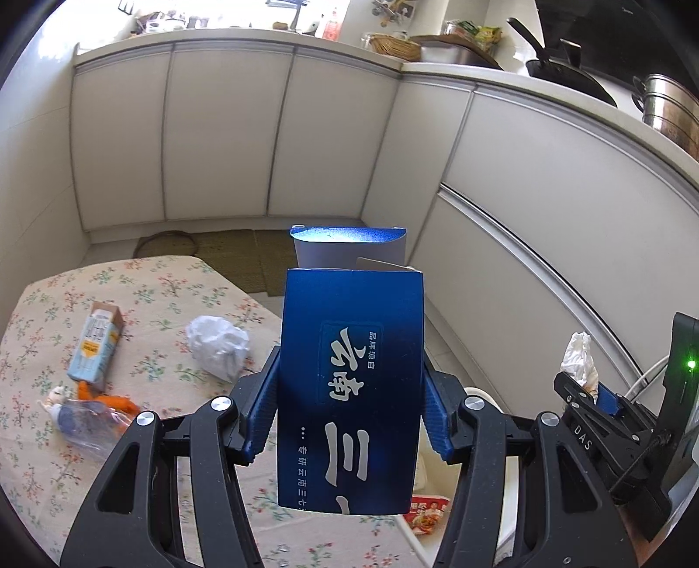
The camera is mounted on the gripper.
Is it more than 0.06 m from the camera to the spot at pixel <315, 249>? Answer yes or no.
yes

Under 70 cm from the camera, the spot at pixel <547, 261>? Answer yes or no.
yes

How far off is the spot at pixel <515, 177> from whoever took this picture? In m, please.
Roughly 0.481 m from the viewpoint.

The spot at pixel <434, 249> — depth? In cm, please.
75.6 cm.

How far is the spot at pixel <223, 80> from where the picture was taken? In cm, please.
Around 58.0 cm.

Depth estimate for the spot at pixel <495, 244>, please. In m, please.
The depth is 0.559 m.

